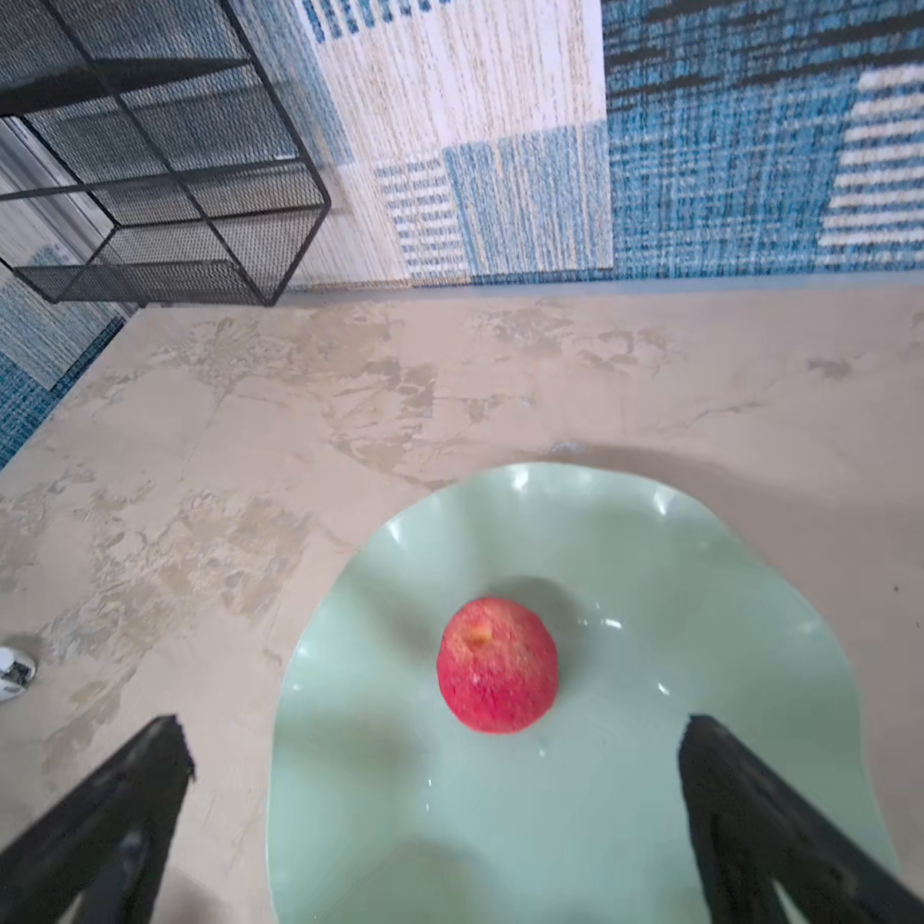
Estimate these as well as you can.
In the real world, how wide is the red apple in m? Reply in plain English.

It's about 0.055 m across.

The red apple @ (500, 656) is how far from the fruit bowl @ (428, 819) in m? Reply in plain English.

It's about 0.085 m.

